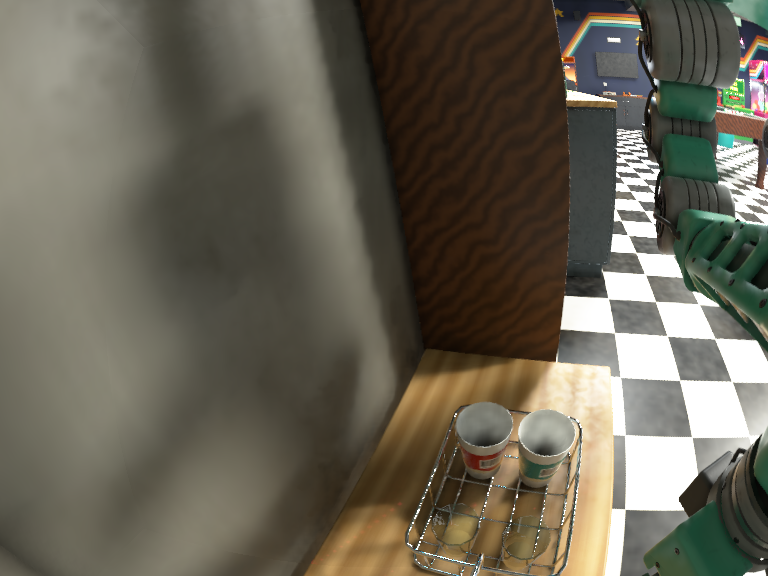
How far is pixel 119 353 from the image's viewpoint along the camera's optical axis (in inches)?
8.98

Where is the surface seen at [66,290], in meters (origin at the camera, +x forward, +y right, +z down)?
(0.186, -0.230, 0.002)

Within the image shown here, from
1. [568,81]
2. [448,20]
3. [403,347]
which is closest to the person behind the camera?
[448,20]

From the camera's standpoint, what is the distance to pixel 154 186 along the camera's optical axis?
0.249 meters

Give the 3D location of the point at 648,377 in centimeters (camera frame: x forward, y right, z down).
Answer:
(103.4, 97.8, 33.1)

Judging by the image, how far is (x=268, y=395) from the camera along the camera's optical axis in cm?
39.5

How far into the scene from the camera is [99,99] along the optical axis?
0.609 feet

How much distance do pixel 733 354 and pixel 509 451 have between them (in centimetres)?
131.0

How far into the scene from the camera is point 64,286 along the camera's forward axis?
184 millimetres

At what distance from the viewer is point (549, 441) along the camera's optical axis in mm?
474

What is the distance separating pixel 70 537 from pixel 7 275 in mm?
214

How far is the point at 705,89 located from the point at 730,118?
380.7 centimetres

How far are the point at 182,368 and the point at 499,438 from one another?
457 mm

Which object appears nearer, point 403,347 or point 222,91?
point 222,91

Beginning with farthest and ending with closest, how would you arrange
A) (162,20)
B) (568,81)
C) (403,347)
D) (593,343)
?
(568,81), (593,343), (403,347), (162,20)

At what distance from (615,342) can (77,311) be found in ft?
5.180

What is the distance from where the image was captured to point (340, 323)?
20.98 inches

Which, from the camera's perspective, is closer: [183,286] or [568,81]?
[183,286]

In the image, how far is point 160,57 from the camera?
0.736ft

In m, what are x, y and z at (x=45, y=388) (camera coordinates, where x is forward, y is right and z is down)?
(0.166, -0.244, 0.072)

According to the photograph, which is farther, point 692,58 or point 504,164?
point 504,164

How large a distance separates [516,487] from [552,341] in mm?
337

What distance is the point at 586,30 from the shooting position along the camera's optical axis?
547.5 cm
